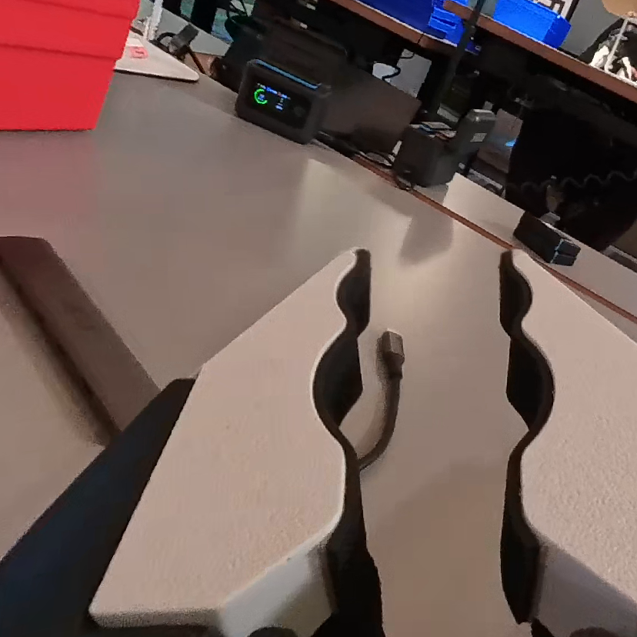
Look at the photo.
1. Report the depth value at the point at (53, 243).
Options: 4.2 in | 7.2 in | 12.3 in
12.3 in
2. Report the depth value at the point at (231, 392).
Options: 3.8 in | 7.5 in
3.8 in
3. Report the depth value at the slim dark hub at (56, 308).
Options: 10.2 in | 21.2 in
10.2 in
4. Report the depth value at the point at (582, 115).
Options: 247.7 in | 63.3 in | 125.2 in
63.3 in
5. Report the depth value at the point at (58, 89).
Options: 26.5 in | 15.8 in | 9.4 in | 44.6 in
15.8 in
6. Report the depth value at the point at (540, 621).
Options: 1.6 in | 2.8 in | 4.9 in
2.8 in
